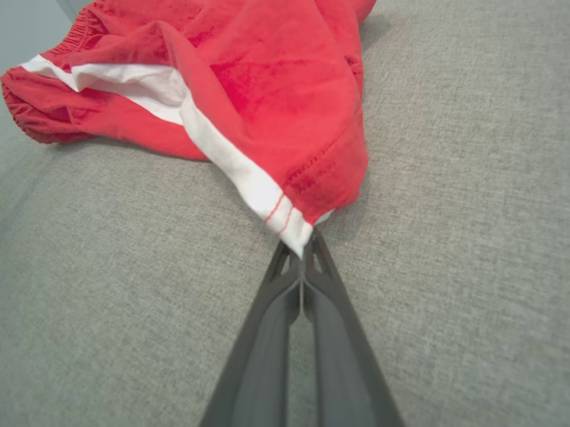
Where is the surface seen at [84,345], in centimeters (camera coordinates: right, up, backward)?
(-8.0, -5.3, -11.7)

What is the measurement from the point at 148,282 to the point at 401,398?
3.98 inches

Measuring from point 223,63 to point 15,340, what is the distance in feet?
0.531

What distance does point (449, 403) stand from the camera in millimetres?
73

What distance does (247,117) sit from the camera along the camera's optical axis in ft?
0.443

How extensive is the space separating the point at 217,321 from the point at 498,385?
8.5 cm

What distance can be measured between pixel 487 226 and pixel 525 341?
3.5 cm

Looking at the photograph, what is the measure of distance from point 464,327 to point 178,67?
160 mm

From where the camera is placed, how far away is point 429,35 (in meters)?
0.167

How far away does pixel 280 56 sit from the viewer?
131 mm

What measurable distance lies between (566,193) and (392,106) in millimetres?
75

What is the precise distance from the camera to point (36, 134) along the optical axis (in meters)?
0.207

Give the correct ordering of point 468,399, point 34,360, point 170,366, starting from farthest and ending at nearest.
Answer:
point 34,360, point 170,366, point 468,399

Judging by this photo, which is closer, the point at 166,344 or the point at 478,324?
the point at 478,324

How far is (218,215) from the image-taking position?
0.129 meters

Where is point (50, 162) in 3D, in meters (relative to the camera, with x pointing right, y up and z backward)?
(-0.173, 0.038, -0.215)

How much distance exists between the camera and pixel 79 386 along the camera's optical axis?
108 mm

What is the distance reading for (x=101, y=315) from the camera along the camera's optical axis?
0.400 ft

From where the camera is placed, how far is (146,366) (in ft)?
0.338

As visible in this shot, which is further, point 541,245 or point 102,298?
point 102,298

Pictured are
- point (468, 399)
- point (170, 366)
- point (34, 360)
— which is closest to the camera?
point (468, 399)

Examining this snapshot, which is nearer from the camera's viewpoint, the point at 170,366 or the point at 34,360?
the point at 170,366

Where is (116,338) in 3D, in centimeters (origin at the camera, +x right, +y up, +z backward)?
(-6.5, -4.9, -11.3)
